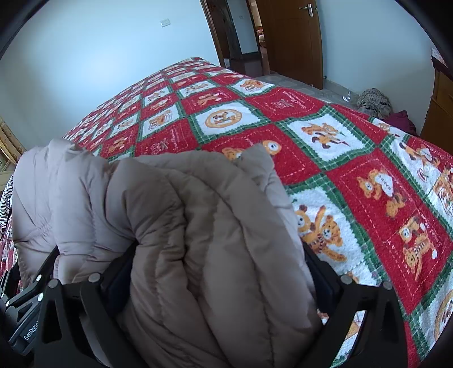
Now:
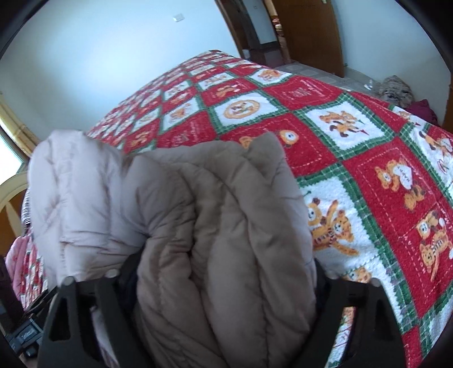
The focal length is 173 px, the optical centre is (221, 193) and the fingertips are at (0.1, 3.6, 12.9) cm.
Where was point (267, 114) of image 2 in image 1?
[249, 124]
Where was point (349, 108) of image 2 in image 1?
[331, 121]
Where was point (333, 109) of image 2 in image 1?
[315, 121]
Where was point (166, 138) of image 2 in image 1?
[145, 145]
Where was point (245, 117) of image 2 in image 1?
[226, 127]
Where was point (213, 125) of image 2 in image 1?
[194, 134]
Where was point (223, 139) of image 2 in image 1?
[204, 149]
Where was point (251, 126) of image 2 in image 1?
[233, 136]
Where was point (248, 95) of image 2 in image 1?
[230, 105]
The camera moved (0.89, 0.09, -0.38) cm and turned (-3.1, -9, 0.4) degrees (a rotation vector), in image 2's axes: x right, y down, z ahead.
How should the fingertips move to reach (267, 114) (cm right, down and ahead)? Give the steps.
Match in image 1: (249, 124)
Lens distortion: too large to triangulate
Estimated depth ≈ 19.9 cm
Right of the camera ≈ 5.8 cm
Down from the camera ≈ -10.0 cm
From the fingertips = (right, down, depth) - fingertips = (5.8, -10.0, 19.9) - (0.1, 3.6, 12.9) = (5.7, -13.6, 7.0) cm
Between the fingers? no
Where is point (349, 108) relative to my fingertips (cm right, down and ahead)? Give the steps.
Match in image 1: (331, 121)
Lens distortion: too large to triangulate
Estimated depth ≈ 15.6 cm
Right of the camera ≈ 16.4 cm
Down from the camera ≈ -10.7 cm
From the fingertips = (right, down, depth) - fingertips = (16.4, -10.7, 15.6) - (0.1, 3.6, 12.9) = (16.3, -14.3, 2.7) cm
Between the fingers? no
